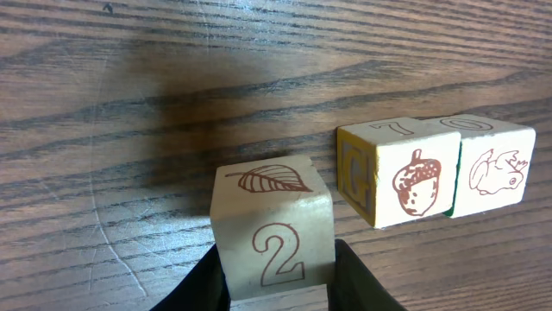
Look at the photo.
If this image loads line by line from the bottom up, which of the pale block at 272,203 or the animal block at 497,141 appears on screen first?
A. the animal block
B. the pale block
B
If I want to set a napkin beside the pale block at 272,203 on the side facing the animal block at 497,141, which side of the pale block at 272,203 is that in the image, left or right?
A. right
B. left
A
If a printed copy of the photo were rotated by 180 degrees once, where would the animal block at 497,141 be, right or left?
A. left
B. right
A
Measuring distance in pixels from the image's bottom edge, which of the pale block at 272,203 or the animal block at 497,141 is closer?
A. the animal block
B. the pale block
B
